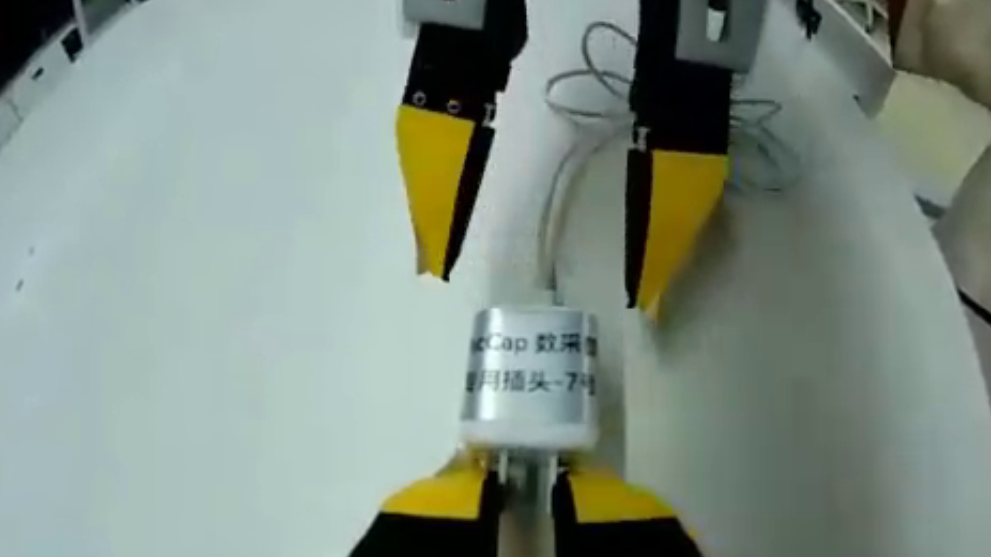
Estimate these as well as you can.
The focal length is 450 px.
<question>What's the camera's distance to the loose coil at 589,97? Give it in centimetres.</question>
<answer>23.2 cm</answer>
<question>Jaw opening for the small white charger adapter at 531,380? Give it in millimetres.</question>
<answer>31 mm</answer>
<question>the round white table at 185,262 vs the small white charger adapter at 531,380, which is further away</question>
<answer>the round white table</answer>
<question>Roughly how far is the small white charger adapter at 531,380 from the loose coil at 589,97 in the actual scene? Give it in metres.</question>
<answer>0.176 m</answer>
